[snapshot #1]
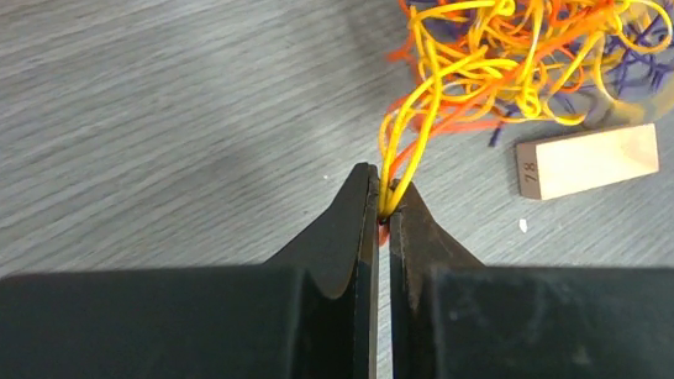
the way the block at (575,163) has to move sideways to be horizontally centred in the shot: left.
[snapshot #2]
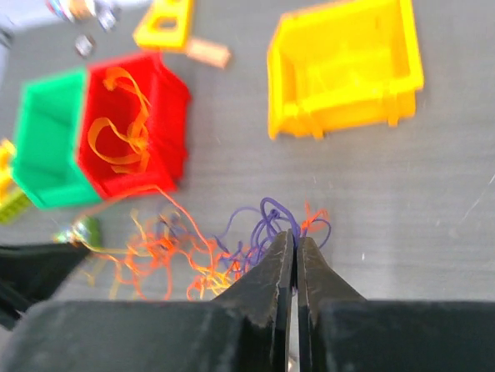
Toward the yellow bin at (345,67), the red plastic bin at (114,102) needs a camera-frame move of 32.8 centimeters right, 2.6 centimeters up and 6.5 centimeters back.
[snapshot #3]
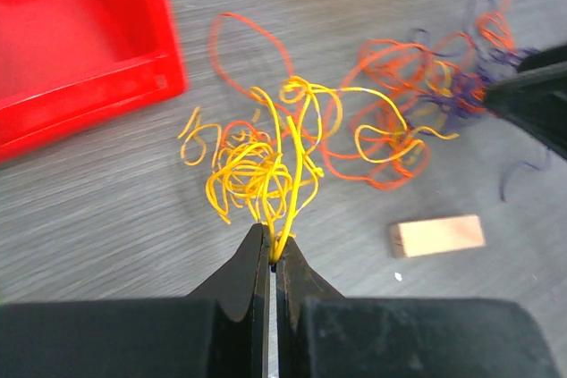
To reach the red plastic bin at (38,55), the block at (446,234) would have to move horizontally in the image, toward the left.
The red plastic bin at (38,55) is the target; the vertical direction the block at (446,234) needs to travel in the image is up.
